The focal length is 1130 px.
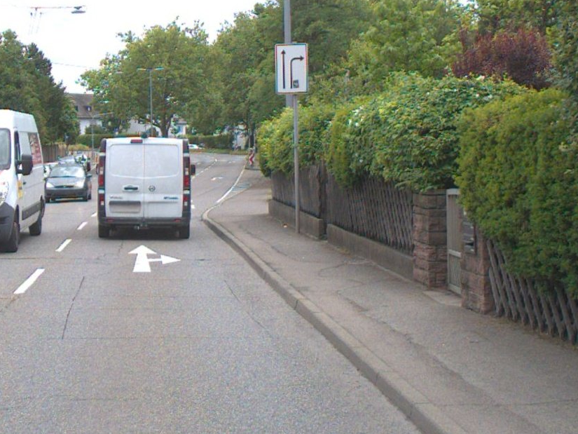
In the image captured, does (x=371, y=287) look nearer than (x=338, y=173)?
Yes

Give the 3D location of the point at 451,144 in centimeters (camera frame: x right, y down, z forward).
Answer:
(172, -74, 1225)

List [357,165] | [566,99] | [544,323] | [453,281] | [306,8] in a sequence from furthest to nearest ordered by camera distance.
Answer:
[306,8], [357,165], [453,281], [544,323], [566,99]

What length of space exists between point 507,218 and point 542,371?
177 cm

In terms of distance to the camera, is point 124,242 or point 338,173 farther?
point 124,242

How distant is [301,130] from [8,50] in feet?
175

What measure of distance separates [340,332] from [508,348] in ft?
5.10

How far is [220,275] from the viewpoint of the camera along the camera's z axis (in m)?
15.0

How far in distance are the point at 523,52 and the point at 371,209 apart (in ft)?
32.0

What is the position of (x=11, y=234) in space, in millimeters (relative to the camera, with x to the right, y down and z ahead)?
(-4683, 295, 18822)

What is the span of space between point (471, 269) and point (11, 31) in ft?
223

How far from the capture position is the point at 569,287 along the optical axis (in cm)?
844

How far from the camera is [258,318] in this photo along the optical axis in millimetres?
11058

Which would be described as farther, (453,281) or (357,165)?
(357,165)

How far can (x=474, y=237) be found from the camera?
34.9ft

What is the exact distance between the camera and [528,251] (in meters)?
8.94

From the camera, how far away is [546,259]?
865 centimetres

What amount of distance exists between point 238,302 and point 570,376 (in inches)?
210

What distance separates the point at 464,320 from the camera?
9908 millimetres

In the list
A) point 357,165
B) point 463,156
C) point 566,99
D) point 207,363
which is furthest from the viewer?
point 357,165

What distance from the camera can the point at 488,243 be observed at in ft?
33.9

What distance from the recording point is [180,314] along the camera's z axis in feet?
36.5

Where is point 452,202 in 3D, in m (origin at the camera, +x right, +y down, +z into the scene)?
(1.71, -0.15, 12.13)
